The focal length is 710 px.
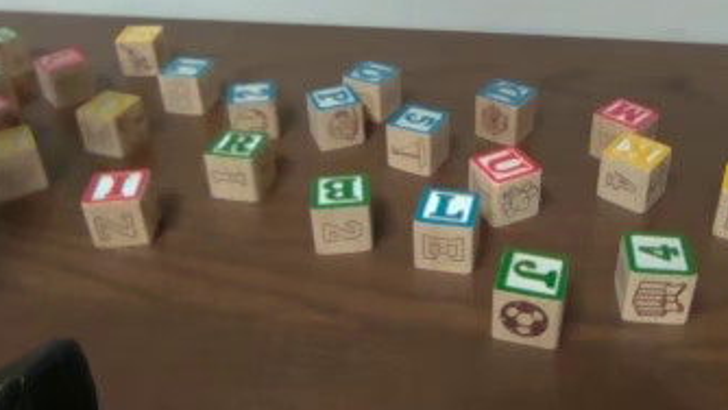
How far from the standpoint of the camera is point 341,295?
0.357m

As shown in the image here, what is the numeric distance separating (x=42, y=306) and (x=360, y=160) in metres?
0.192

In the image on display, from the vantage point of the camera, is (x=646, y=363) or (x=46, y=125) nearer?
(x=646, y=363)

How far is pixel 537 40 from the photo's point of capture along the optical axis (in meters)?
0.584

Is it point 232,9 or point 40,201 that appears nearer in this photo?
point 40,201

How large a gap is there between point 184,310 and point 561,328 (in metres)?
0.179

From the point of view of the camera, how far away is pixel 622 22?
57.3cm

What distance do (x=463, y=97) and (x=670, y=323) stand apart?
0.242 meters

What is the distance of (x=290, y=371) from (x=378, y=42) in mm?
349

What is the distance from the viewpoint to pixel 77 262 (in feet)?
1.279

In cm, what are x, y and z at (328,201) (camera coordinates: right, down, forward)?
(-1.7, -0.2, 36.8)

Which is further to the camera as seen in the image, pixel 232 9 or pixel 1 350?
pixel 232 9

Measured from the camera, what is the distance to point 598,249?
1.210 feet

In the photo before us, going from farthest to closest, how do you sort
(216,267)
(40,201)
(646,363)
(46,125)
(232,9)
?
(232,9)
(46,125)
(40,201)
(216,267)
(646,363)

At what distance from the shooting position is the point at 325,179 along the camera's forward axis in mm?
383

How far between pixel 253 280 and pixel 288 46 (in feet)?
0.943

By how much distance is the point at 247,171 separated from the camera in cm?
40.9

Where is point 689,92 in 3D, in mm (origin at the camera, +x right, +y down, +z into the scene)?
(242, -83, 499)

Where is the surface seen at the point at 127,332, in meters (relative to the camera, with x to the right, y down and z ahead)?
(-0.109, 0.058, 0.348)

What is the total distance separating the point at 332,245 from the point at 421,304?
61 millimetres

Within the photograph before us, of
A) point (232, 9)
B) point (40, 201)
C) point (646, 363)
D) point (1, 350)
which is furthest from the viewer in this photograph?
point (232, 9)

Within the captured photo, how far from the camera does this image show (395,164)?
440mm

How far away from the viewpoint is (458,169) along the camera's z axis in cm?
43.8
